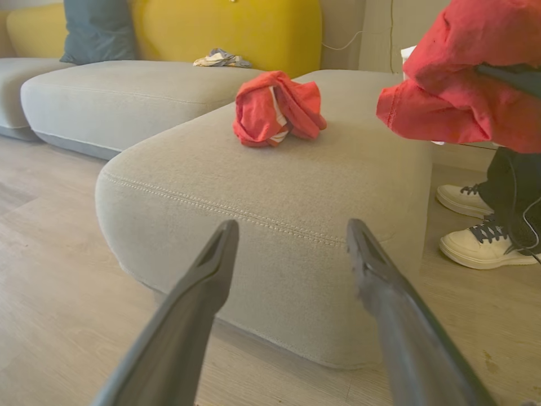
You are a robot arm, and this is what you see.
**For this image, determine the depth of the seat @ (x=279, y=186).**
38.9 cm.

**Need the farther of the spot at pixel (x=32, y=263) and the spot at pixel (x=60, y=319) from the camera.**
The spot at pixel (x=32, y=263).

**Which is farther away in this picture, the spot at pixel (x=497, y=312) or the spot at pixel (x=57, y=267)?**
The spot at pixel (x=57, y=267).

**how far is it the spot at pixel (x=1, y=151) to the seat @ (x=279, y=186)**
176.2 cm.

**Find the distance between the spot at pixel (x=48, y=88) and the camera.**
118.5 cm.

**which is deeper the spot at pixel (x=1, y=151) or the spot at pixel (x=159, y=150)**
The spot at pixel (x=1, y=151).

**I'd like to know the distance between the spot at pixel (x=60, y=319) and the spot at pixel (x=57, y=267).**
19.0 cm.

